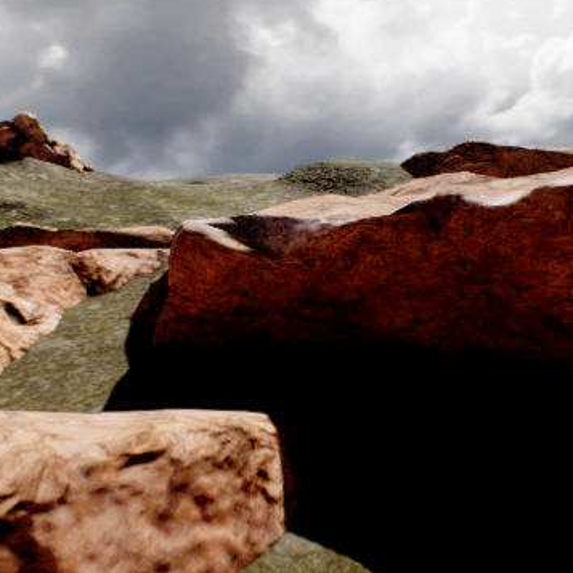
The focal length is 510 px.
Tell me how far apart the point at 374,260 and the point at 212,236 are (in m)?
6.81

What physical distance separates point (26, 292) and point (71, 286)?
104 inches

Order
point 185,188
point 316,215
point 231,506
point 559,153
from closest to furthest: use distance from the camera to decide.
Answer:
1. point 231,506
2. point 316,215
3. point 559,153
4. point 185,188

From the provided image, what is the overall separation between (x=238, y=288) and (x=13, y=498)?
444 inches

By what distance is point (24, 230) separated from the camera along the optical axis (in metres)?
38.3

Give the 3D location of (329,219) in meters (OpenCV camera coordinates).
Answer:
(1.67, -2.61, 19.23)

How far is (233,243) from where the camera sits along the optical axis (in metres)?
20.7

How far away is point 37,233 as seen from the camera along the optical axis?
38.1 m

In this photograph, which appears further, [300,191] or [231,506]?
[300,191]

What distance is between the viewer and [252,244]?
20760 millimetres

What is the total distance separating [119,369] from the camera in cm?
2209

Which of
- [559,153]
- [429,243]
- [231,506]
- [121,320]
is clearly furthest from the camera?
[559,153]

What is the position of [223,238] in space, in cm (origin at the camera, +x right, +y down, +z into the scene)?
(-248, -203, 2103)

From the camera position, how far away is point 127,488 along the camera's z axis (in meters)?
12.4

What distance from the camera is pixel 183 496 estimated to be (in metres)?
12.7

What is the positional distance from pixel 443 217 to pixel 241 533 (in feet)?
35.9

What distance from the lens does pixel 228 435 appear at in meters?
14.0

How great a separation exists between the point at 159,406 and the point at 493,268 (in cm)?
1250

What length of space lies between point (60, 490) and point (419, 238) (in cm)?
1246

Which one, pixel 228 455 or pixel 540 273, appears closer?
pixel 228 455

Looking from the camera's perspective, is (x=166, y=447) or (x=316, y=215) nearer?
(x=166, y=447)

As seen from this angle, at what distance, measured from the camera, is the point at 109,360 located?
2307 centimetres

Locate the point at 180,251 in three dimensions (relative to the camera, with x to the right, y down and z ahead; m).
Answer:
(-4.28, -1.54, 21.54)
